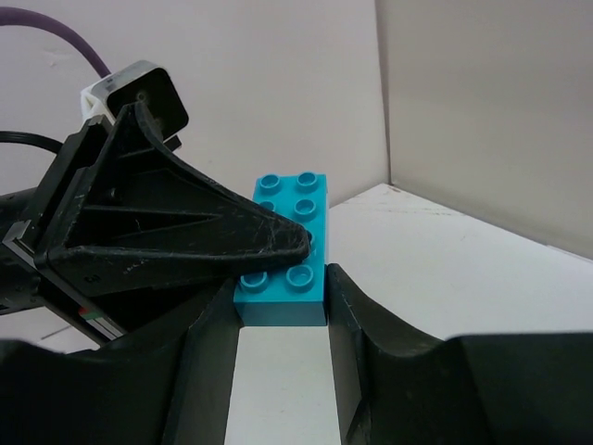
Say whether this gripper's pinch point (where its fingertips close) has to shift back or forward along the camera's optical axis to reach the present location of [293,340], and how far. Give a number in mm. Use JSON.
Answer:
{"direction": "forward", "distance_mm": 392}

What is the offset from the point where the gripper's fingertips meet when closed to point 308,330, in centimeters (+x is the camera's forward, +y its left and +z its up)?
(40.5, -2.0, -14.0)

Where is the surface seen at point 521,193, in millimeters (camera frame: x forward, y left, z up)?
(635, -389, 56)

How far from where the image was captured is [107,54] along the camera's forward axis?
0.551m

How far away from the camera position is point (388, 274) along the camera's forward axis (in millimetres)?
619

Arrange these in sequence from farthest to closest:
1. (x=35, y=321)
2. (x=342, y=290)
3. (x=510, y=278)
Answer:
(x=35, y=321)
(x=510, y=278)
(x=342, y=290)

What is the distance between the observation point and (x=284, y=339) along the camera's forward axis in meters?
0.547

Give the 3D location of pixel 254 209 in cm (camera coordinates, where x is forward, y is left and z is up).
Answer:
(13.5, 1.6, 0.6)

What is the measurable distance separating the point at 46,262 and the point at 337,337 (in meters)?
0.094

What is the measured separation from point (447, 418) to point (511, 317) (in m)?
0.544

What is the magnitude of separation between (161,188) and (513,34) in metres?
0.609

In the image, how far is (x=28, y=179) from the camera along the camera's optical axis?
557 mm

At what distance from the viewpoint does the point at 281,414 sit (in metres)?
0.445

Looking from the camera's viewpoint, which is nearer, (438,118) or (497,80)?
(497,80)

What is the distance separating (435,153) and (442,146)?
2.7 cm

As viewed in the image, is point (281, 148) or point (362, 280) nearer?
point (362, 280)

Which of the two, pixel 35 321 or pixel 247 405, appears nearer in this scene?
pixel 247 405

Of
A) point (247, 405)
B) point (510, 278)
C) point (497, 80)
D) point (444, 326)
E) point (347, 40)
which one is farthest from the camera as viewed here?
point (347, 40)

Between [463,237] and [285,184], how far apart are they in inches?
23.24

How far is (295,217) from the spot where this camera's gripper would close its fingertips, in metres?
0.023

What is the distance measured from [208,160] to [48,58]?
0.922ft

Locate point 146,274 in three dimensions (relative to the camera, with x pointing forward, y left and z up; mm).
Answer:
(123, 51, -17)

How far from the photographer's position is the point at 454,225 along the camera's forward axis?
69.9 centimetres

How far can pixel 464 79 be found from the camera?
25.36 inches

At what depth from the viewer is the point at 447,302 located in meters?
0.540

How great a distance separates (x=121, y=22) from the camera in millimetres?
546

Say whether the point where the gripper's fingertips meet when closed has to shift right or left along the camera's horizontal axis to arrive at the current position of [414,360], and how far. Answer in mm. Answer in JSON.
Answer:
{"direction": "right", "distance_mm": 19}
